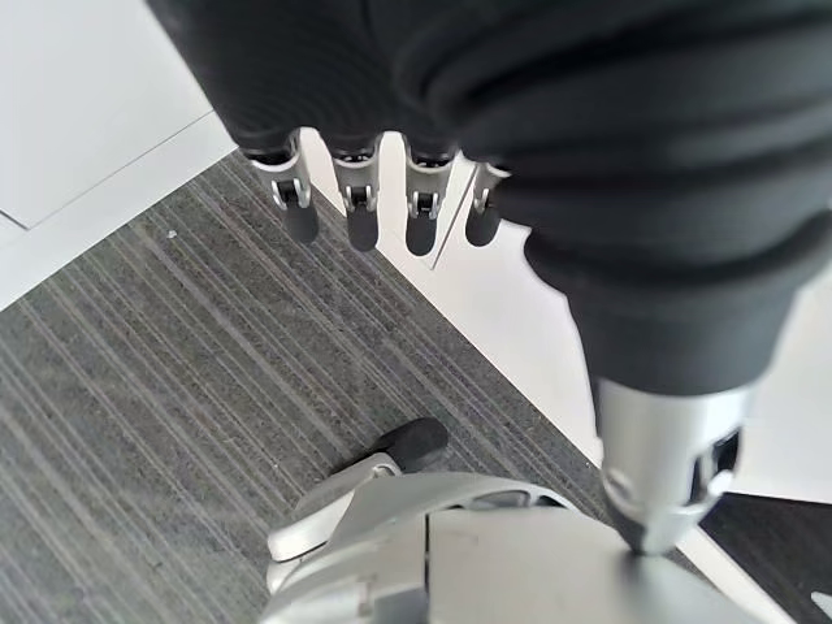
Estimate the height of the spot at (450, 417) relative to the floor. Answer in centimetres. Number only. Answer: 0.0
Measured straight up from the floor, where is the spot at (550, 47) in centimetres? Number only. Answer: 60.1
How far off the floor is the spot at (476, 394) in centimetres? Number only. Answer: 0.0
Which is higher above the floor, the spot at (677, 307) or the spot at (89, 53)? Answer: spot at (677, 307)
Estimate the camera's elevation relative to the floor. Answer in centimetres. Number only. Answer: 63.6
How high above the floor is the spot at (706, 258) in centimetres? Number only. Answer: 59.2
